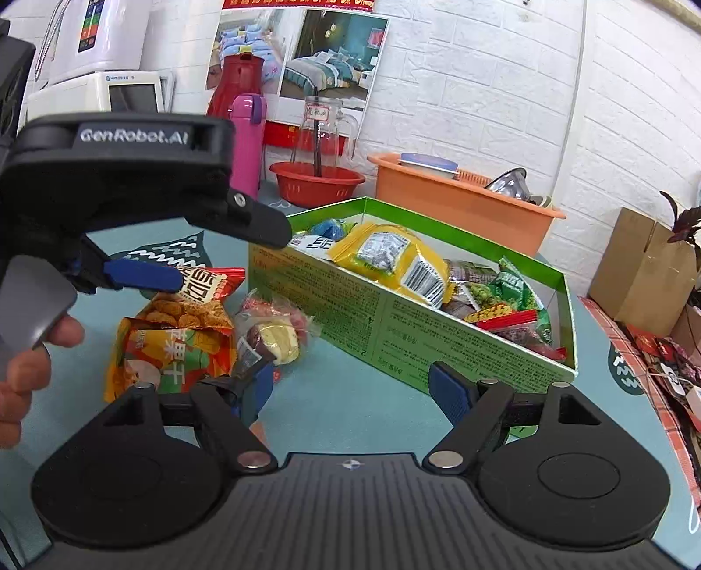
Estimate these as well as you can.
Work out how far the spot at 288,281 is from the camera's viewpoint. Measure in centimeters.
26.1 cm
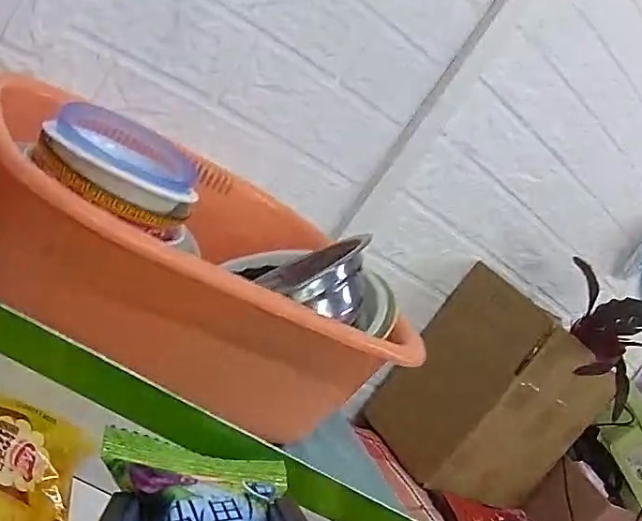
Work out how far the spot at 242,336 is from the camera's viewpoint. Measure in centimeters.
38.1 cm
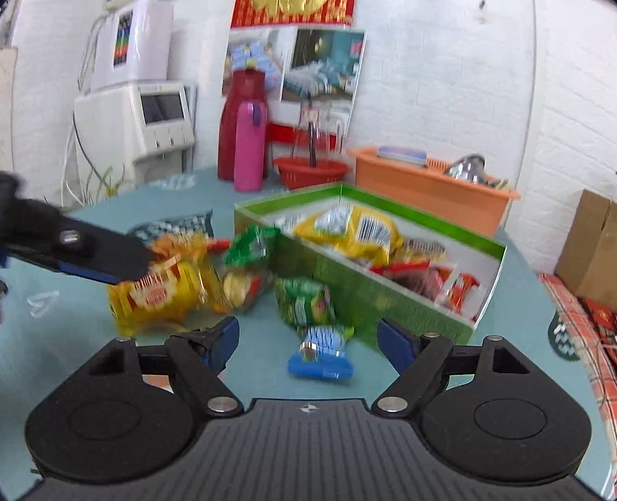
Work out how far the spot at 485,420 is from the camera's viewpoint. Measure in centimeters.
4.4 cm
